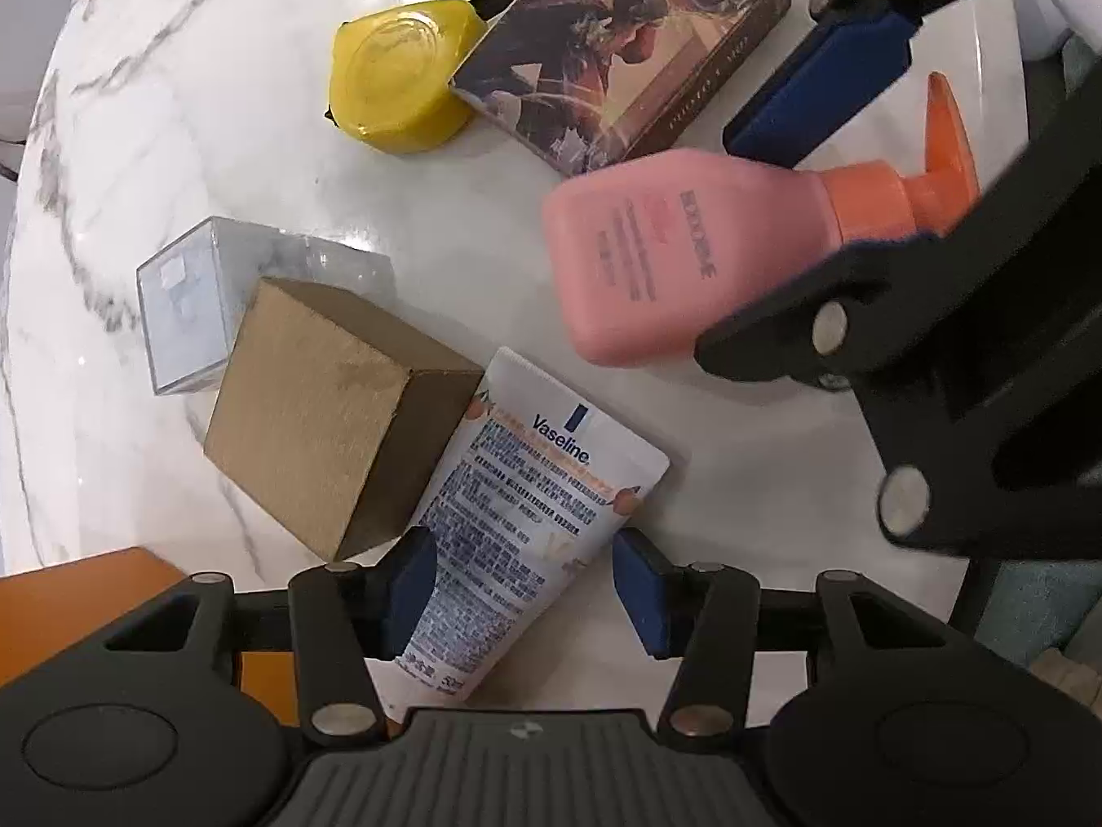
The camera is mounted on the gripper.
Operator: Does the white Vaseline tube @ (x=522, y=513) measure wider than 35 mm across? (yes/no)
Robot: yes
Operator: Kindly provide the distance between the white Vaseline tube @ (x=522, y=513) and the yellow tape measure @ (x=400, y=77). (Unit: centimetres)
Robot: 13.0 cm
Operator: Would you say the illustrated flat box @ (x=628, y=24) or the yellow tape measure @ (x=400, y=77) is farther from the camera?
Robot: the yellow tape measure
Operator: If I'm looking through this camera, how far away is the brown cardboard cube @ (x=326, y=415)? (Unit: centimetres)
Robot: 14.4 cm
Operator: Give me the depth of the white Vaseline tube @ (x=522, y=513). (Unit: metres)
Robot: 0.157 m
